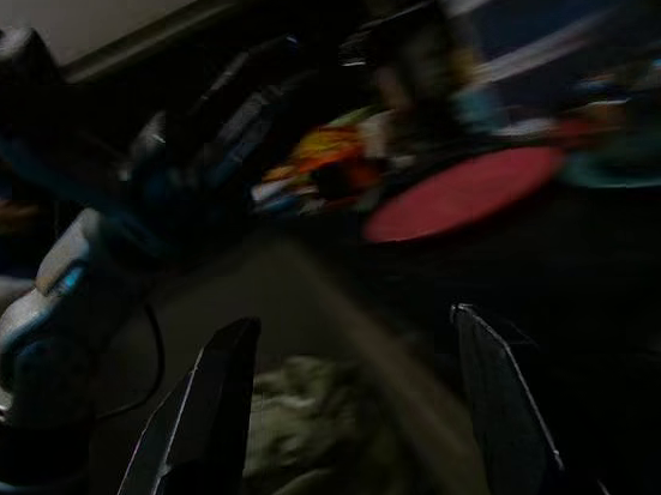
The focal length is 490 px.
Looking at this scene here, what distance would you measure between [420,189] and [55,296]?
0.456m

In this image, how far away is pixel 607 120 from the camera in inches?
15.53

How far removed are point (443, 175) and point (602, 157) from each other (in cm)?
23.0

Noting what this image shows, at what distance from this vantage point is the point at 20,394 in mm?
267

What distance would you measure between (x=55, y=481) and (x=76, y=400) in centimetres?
5.8

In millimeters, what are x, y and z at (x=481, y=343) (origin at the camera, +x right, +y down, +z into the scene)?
(30, 19, 97)

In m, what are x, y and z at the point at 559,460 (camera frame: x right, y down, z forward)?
(0.031, 0.029, 0.065)

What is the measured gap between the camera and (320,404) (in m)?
1.084

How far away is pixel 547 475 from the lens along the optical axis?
0.067 m

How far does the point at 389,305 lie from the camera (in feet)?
1.392

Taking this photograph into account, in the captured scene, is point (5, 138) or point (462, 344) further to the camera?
point (5, 138)

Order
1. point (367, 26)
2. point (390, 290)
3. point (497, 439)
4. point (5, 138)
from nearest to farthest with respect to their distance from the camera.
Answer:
point (497, 439) → point (5, 138) → point (390, 290) → point (367, 26)

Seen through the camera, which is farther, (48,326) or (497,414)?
(48,326)

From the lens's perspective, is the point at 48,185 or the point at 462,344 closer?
the point at 462,344

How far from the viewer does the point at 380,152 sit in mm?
902

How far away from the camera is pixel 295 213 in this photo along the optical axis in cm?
95.9

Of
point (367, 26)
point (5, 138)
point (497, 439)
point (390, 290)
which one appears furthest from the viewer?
point (367, 26)

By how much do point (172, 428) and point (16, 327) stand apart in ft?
0.813

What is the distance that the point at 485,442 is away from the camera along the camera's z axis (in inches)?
3.65

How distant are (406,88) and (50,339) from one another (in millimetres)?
764

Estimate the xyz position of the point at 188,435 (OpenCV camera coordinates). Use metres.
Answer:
(-0.020, 0.027, 0.069)

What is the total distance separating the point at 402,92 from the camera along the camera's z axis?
2.926 ft

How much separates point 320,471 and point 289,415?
0.144 meters
